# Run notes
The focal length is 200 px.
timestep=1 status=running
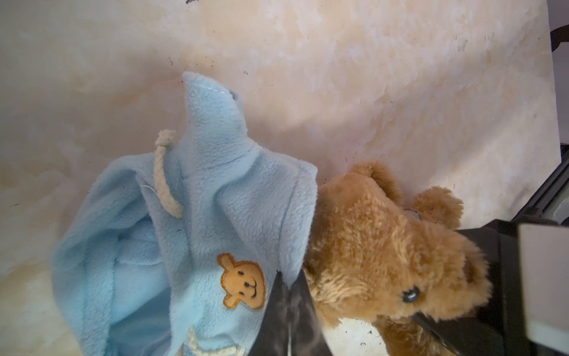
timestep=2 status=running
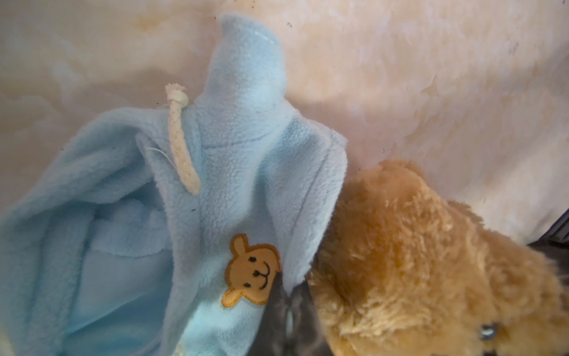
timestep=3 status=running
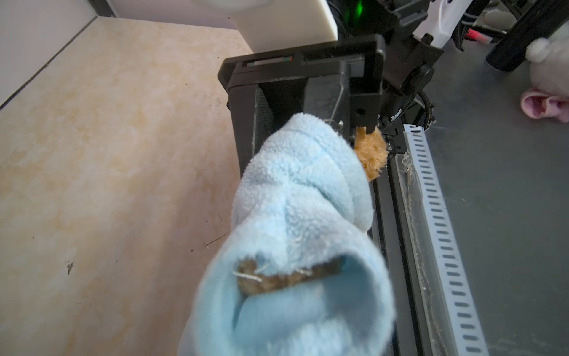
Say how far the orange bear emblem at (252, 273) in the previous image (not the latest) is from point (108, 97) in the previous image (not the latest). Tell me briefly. It comes to 0.113 metres.
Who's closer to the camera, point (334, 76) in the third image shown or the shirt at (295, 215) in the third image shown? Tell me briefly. Should be the shirt at (295, 215) in the third image shown.
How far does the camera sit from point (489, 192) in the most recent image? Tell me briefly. Somewhere near 0.339 metres.
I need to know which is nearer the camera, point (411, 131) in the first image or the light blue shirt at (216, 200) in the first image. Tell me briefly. The light blue shirt at (216, 200) in the first image, I think.
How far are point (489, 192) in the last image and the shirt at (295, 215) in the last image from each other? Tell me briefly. approx 0.447 metres
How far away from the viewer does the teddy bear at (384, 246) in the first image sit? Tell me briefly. 0.111 metres, roughly.
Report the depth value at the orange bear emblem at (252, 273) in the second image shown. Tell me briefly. Depth: 0.097 metres.
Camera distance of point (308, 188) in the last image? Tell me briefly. About 0.060 metres.
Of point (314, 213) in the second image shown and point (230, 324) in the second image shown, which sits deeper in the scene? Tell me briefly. Point (230, 324) in the second image shown is farther.
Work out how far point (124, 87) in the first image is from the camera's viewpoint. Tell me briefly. That's 0.135 metres.
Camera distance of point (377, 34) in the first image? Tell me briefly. Depth: 0.213 metres.
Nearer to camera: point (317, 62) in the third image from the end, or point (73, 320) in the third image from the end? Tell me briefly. Going with point (73, 320) in the third image from the end.
